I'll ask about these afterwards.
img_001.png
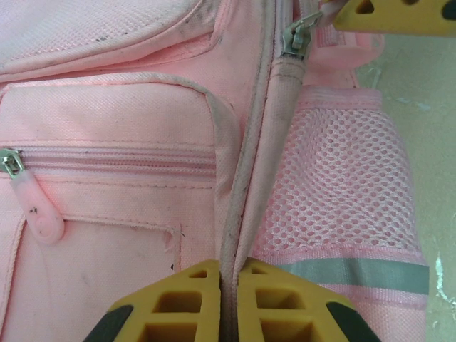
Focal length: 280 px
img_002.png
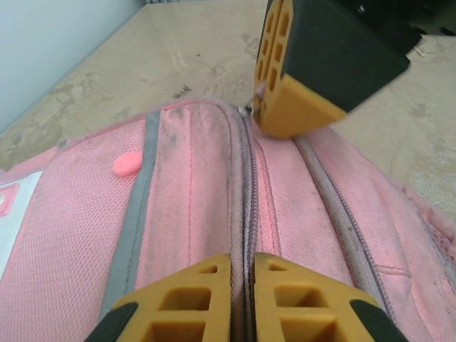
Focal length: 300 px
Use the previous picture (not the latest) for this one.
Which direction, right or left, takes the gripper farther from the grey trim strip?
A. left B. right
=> A. left
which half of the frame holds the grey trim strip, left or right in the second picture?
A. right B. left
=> B. left
